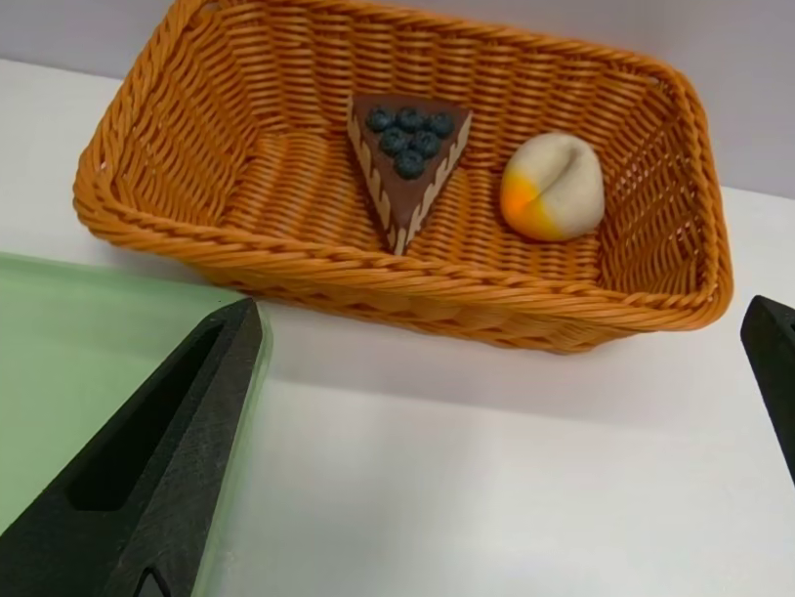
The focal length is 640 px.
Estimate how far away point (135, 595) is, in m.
0.070
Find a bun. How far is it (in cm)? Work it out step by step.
Location: (554, 188)
Endpoints: (546, 132), (555, 241)
Span in pixels = sqrt((555 - 546)**2 + (241 - 132)**2) = 109 px
Real span ~ 6.5 cm
Depth = focal length * real span / span in pixels = 640 * 6.5 / 109 = 38.2 cm
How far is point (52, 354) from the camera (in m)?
0.315
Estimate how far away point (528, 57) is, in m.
0.370
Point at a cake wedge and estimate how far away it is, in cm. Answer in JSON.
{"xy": [404, 161], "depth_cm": 33.7}
